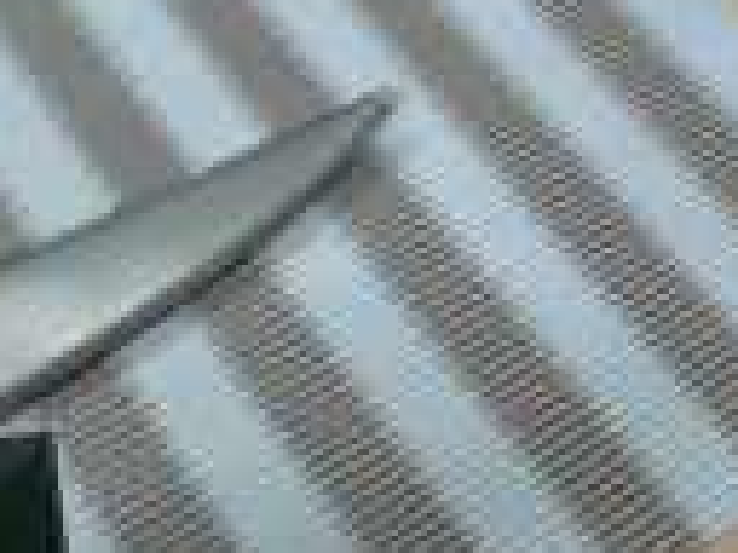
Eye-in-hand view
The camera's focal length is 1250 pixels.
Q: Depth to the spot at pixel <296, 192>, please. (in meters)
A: 0.167 m
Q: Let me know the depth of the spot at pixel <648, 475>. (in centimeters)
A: 14.7 cm
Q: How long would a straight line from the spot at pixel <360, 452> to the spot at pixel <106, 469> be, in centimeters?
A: 3.0 cm
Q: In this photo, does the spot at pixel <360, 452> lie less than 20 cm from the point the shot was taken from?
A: yep
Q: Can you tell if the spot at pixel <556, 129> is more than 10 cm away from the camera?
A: yep
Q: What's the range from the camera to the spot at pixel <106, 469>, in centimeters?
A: 15.1 cm
